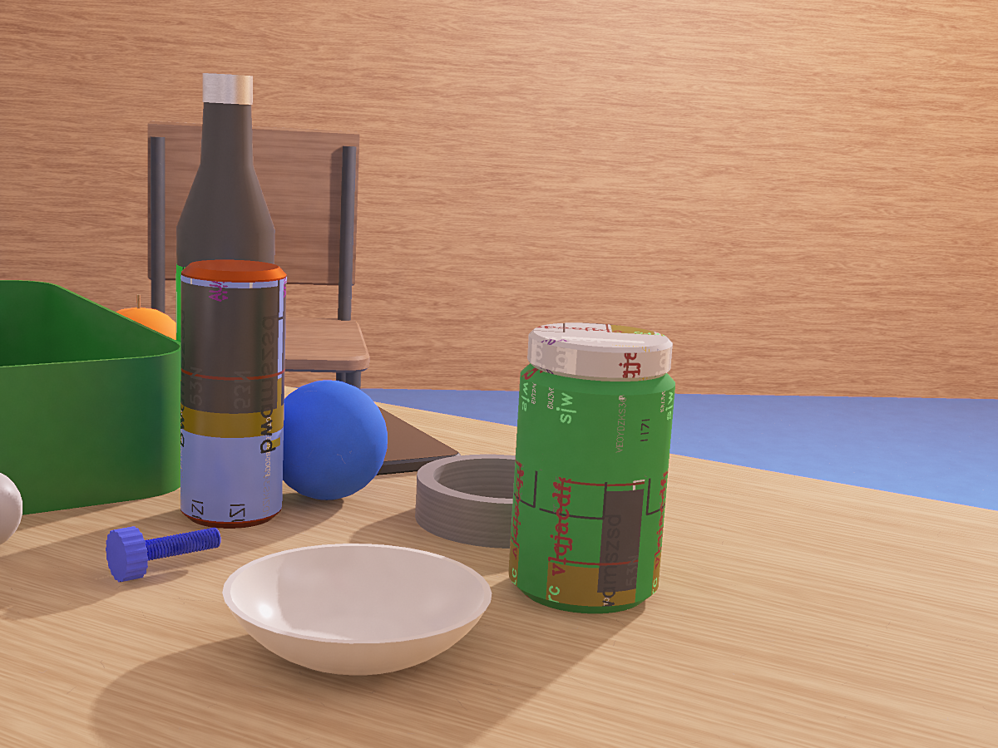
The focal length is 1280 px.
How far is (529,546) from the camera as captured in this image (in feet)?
1.90

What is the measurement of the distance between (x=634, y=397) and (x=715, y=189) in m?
3.75

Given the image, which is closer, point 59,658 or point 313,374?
point 59,658

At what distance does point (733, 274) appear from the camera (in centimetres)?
427.3

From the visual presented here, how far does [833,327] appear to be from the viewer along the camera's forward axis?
4371mm

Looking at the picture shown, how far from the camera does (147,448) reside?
0.70 metres

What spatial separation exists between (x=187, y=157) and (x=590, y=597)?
85.78 inches

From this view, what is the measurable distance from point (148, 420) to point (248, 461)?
7.7cm

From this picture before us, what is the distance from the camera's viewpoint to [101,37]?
3.80 meters

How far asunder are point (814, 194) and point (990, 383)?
959 mm

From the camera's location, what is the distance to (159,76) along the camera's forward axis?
3846mm

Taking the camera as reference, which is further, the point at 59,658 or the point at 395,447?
the point at 395,447

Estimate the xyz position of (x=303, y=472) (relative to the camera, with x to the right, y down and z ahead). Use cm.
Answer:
(-10.5, 5.3, 69.0)

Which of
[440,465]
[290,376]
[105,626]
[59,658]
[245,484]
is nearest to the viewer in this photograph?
[59,658]

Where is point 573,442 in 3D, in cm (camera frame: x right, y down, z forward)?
(3.2, 3.0, 55.7)

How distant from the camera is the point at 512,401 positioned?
4.09m

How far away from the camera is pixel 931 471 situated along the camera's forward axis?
138.59 inches
